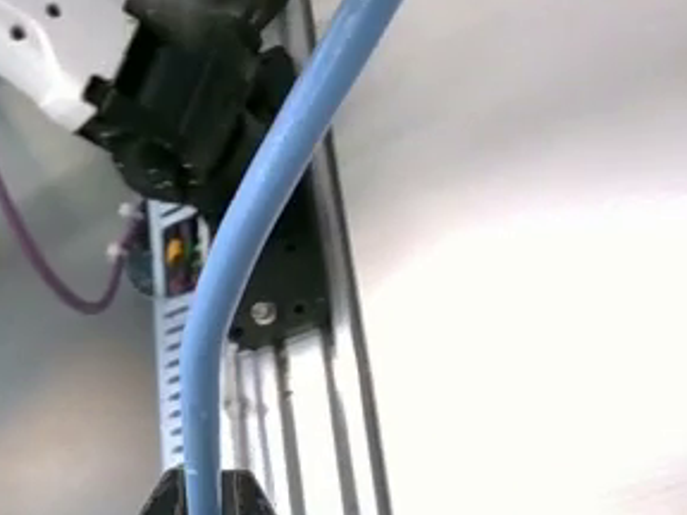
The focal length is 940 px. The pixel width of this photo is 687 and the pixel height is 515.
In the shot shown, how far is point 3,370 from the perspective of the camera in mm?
632

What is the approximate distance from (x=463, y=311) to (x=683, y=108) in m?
0.140

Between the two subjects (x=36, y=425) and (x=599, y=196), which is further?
(x=36, y=425)

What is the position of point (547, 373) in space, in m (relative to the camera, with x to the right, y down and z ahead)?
(0.095, 0.055, 0.449)

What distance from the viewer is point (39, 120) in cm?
73.0

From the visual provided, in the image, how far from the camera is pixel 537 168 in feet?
1.638

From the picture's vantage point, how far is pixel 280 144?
95mm

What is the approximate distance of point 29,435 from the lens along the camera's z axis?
594 mm

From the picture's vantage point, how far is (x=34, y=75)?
0.429 metres

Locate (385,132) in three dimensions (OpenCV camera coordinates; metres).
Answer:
(0.022, -0.071, 0.556)

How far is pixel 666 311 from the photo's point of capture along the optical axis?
1.432ft

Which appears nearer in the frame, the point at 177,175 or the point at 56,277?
the point at 177,175

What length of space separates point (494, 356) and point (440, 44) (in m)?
0.198

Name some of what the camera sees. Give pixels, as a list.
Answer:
- wire (287, 163)

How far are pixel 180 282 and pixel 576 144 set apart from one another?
0.244 metres

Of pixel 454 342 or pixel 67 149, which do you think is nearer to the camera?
pixel 454 342

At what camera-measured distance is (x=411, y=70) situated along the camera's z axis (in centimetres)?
56.7

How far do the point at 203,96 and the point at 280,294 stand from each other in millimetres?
121
